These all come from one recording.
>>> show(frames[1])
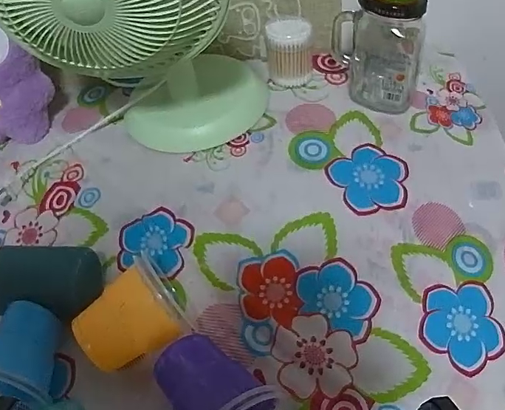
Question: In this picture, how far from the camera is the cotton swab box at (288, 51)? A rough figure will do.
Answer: 52 centimeters

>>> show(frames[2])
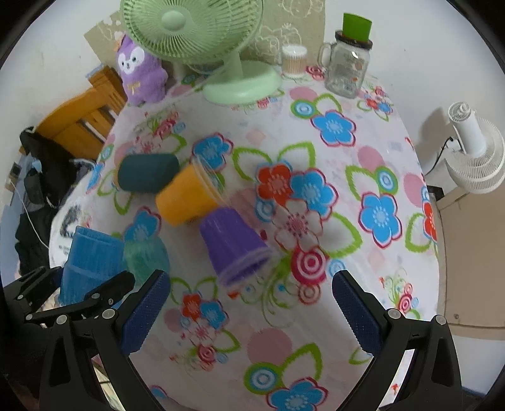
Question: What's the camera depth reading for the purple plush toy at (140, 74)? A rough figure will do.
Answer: 31 centimeters

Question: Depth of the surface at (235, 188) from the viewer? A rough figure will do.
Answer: 28 centimeters

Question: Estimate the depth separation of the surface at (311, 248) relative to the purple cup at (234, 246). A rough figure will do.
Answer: 5 centimeters

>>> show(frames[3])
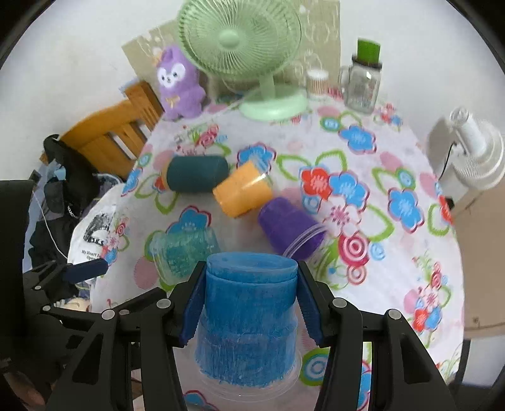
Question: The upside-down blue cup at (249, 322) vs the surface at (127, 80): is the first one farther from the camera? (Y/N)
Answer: N

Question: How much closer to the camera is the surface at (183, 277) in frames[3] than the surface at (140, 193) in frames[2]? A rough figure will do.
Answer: 7 centimeters

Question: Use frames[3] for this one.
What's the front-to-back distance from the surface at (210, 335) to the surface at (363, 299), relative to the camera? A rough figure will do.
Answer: 13 centimeters

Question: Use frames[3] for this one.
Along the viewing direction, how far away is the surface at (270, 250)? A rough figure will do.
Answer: 27 centimeters

